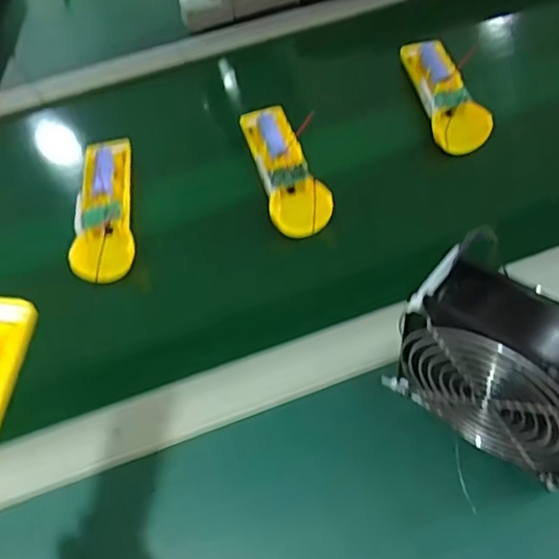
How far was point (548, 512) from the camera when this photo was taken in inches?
13.23

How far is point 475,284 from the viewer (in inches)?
12.23

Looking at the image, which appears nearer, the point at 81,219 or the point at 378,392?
the point at 378,392

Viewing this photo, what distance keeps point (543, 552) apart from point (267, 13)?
656mm

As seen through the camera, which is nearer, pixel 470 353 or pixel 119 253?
pixel 470 353

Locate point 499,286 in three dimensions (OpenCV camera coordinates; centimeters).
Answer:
(11.9, 0.4, 30.4)

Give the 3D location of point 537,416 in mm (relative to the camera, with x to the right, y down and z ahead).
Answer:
(139, 73, 297)

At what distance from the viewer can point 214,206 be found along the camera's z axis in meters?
1.026

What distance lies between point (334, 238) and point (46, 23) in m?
0.526

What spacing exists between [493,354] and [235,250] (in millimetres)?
773

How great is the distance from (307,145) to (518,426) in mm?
680

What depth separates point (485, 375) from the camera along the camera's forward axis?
30.9 cm

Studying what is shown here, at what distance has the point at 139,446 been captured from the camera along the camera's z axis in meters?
0.395

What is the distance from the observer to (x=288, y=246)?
3.361 feet

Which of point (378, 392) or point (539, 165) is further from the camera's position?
point (539, 165)

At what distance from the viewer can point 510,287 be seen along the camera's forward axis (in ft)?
0.990

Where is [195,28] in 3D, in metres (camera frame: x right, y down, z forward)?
(-0.100, -0.302, 0.710)

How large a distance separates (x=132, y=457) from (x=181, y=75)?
718mm

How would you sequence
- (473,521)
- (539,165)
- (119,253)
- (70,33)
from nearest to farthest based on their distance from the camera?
(473,521)
(119,253)
(70,33)
(539,165)

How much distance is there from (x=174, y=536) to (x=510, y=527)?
209mm

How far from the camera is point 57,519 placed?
0.366 metres

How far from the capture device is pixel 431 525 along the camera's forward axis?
0.342 meters

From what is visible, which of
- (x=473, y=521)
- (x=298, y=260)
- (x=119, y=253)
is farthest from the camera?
(x=298, y=260)
